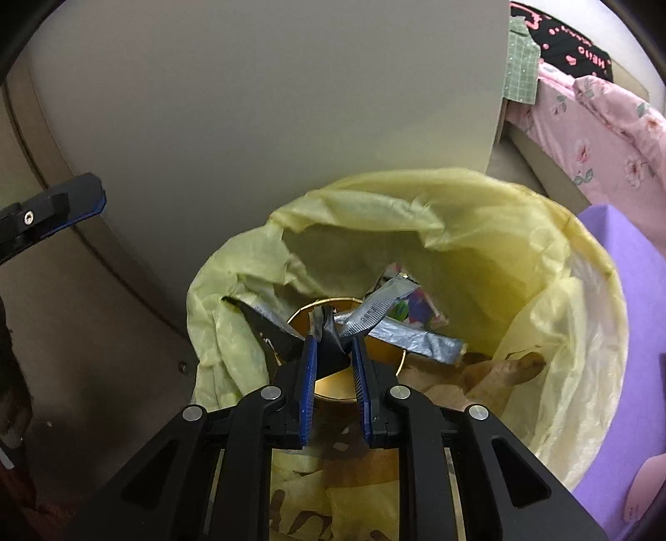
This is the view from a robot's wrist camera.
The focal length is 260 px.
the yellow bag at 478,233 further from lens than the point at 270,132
No.
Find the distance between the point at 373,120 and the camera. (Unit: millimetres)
That's 136 millimetres.
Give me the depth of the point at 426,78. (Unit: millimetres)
The point at 426,78 sits about 105 millimetres away.
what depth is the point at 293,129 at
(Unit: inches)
Its depth is about 5.9 inches.
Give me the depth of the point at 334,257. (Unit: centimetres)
Maybe 18.9 centimetres.
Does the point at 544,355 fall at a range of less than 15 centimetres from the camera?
Yes.
